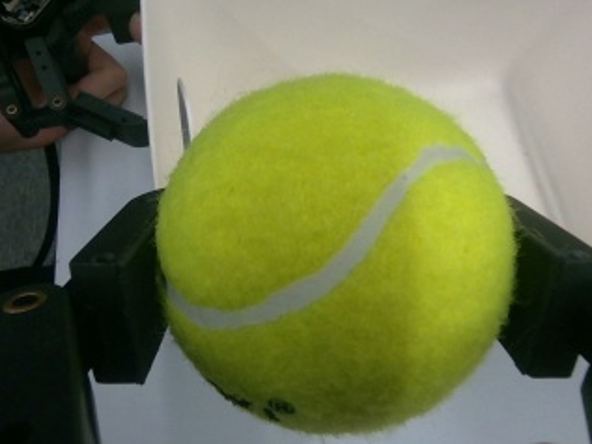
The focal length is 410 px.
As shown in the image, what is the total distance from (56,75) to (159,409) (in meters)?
0.206

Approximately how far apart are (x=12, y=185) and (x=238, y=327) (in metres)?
1.296

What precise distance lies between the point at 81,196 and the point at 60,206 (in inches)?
0.66

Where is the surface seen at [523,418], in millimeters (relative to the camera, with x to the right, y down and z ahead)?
(138, 120, 248)

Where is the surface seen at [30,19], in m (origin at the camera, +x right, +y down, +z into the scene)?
(-0.145, -0.111, 0.218)

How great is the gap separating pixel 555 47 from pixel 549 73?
0.054 ft

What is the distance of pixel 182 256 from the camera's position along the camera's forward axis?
64mm

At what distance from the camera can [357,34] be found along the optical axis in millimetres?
273

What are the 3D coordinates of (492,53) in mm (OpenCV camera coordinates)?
(141, -122, 293)

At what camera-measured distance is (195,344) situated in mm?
66

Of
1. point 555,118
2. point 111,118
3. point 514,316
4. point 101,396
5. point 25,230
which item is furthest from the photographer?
point 25,230

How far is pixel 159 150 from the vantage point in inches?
5.89

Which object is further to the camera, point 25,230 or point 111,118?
point 25,230

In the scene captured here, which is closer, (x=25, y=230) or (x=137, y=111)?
(x=137, y=111)

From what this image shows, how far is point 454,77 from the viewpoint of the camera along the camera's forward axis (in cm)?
30.6

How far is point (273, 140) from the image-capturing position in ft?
0.200

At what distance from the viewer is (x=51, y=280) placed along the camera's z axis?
413mm

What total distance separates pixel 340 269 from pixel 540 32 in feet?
0.983

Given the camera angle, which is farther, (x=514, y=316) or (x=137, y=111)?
(x=137, y=111)

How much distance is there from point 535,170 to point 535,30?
0.094 meters

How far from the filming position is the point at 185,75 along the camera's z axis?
8.41 inches

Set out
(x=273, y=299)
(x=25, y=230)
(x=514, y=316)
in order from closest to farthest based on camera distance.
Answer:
(x=273, y=299) → (x=514, y=316) → (x=25, y=230)

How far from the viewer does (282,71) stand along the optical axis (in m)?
0.288
